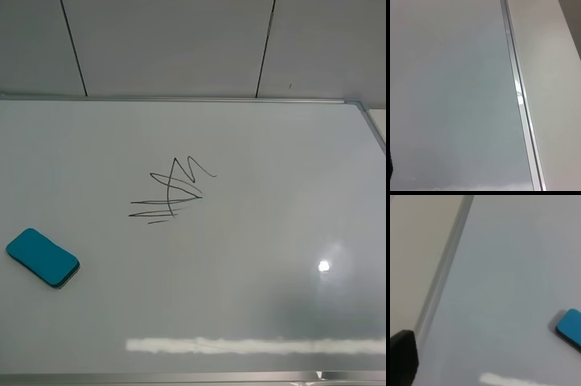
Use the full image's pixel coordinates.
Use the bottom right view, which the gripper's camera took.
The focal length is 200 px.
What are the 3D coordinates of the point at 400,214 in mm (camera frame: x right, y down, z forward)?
(-165, -147, 387)

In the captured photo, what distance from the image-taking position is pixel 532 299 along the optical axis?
32.6 cm

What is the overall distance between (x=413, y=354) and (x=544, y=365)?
0.235m

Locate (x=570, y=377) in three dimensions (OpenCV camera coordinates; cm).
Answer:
(12.2, 12.4, 28.4)

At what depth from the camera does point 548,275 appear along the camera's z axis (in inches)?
13.45

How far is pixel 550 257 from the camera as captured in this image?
0.354m

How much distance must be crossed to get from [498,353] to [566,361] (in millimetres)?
100

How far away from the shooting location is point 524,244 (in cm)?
36.5

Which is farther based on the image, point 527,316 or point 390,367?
point 527,316

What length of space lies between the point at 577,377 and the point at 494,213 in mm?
321

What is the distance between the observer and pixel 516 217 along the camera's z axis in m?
0.388

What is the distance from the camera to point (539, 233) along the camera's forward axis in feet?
1.226

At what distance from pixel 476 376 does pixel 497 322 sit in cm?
8.1

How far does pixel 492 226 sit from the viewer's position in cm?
38.0

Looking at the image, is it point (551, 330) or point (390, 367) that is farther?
point (551, 330)

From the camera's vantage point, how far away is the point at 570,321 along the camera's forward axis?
30.6 centimetres

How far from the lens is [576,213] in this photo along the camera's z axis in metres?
0.390

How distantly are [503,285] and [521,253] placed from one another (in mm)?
74

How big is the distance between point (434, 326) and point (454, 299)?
0.172ft

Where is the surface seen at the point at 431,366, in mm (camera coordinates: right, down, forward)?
(-76, 108, 291)
